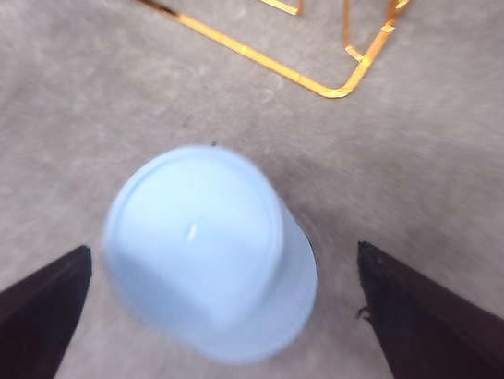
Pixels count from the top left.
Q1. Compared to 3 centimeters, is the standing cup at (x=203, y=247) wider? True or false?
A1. true

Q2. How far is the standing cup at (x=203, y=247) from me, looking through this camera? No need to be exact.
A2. I'd estimate 0.12 meters.

